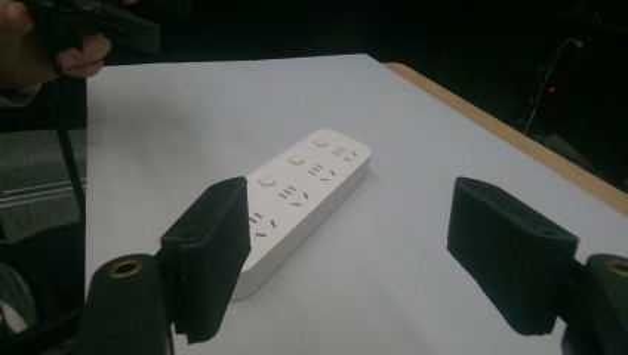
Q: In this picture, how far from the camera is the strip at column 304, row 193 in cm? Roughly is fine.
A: 27 cm
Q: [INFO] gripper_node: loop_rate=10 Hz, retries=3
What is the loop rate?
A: 10 Hz
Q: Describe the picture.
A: A white power strip with round buttons lies on a pale tabletop between two dark gripper fingers, with part of a hand holding a black device at the top left.
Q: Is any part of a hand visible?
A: Yes, at the top left.
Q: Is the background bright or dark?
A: Dark
